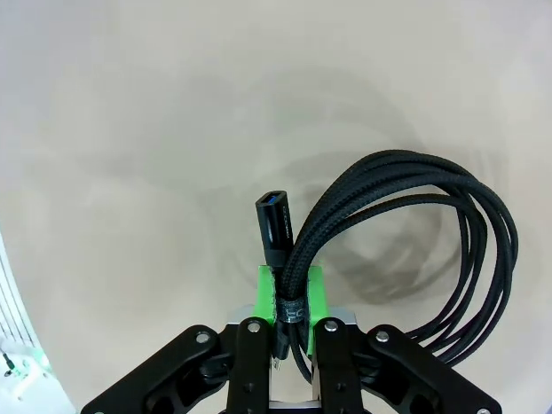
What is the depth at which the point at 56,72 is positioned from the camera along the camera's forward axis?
0.554ft

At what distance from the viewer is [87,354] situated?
0.762 ft

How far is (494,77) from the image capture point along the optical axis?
6.20 inches

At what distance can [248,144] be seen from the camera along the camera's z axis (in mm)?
178

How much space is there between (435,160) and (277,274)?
0.090 m

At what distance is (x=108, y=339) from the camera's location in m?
0.224

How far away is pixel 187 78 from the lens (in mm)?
169

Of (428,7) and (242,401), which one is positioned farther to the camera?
(428,7)

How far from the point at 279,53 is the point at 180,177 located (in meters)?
0.091

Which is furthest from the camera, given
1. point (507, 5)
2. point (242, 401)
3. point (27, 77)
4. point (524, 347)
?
point (524, 347)

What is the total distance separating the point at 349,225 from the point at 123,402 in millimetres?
108

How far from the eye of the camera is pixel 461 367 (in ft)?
0.711

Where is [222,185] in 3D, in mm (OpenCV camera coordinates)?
(-31, -12, 185)

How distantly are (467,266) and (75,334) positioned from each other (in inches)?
12.00

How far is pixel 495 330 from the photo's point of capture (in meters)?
0.206

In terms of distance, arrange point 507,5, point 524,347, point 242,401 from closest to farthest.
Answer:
point 242,401
point 507,5
point 524,347

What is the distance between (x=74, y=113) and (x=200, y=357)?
17.7 cm

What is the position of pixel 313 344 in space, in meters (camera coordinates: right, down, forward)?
(0.012, 0.045, 0.098)

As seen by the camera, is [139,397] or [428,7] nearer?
[139,397]

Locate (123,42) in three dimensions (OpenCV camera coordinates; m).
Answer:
(-0.093, -0.102, 0.164)

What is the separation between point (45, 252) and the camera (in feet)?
0.676

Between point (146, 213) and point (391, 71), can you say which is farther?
point (146, 213)

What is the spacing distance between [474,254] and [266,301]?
0.128 m
